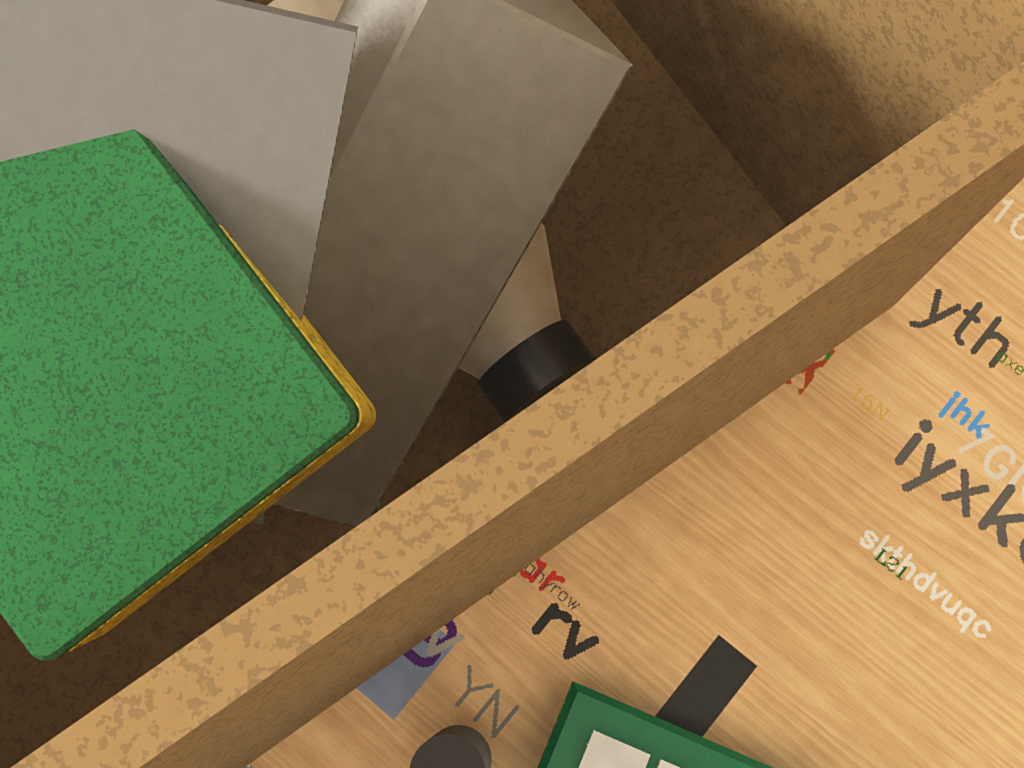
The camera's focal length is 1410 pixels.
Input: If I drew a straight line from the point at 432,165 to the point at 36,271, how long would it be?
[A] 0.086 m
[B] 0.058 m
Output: A
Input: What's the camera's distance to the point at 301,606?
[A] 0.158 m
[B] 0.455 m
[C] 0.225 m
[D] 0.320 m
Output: C
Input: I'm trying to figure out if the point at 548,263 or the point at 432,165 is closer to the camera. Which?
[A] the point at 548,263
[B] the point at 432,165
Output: B
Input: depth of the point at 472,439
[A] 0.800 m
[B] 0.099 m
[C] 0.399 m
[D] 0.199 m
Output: C
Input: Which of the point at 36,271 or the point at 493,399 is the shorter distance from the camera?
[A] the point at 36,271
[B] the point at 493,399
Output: A
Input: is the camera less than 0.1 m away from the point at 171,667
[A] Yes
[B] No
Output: B
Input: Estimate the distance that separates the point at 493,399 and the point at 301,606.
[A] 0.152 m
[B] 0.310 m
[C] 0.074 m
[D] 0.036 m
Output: A
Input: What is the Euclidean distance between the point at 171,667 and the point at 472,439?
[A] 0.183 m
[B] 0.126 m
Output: A
